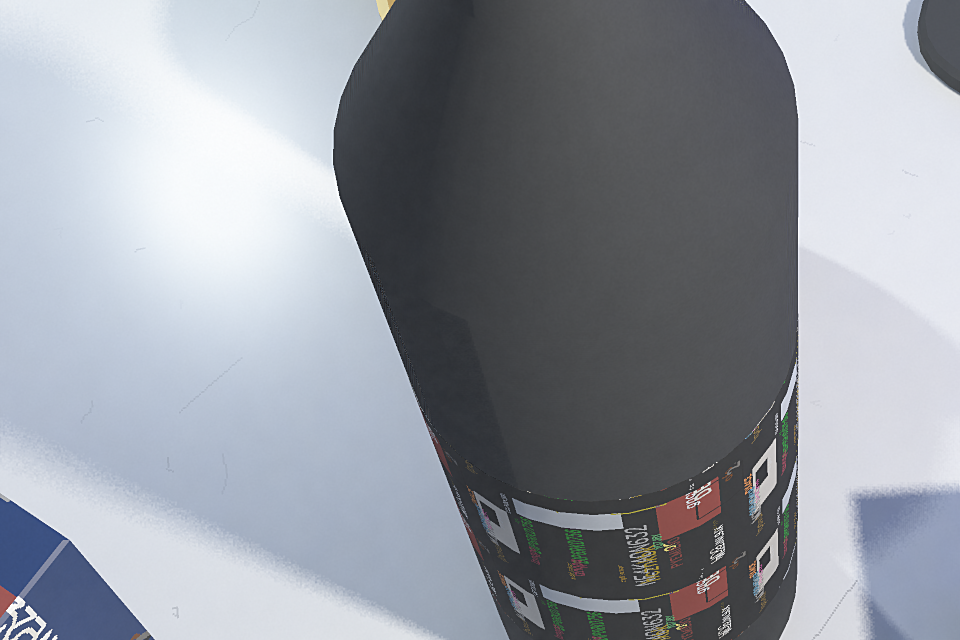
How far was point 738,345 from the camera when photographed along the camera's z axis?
38.7cm

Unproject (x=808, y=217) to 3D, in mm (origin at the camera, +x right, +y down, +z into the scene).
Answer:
(103, -32, 626)

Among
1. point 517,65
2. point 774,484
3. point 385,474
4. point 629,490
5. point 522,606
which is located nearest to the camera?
point 517,65

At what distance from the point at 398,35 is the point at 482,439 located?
99 mm

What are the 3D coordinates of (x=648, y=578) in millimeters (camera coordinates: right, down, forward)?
(39, 60, 465)

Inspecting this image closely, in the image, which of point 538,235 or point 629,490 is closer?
point 538,235

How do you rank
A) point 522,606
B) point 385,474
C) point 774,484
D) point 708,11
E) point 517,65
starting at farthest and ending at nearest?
point 385,474 > point 522,606 > point 774,484 > point 708,11 > point 517,65

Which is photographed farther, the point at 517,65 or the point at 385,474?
the point at 385,474

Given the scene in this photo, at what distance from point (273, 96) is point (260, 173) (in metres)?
0.031

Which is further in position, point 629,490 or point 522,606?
point 522,606

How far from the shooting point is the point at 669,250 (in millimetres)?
350

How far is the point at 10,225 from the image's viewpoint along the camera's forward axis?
667mm

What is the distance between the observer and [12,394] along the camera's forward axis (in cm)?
63.6

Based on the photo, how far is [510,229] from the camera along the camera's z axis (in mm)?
345

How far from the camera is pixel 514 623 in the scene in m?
0.536

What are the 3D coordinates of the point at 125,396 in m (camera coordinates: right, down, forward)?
(-0.112, 0.024, 0.630)

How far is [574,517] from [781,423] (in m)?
0.052

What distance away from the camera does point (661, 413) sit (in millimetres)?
391

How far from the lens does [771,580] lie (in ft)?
1.689

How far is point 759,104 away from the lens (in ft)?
1.173

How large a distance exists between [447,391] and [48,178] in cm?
31.4

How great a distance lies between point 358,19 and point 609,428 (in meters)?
0.328

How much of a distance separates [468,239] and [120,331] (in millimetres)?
314
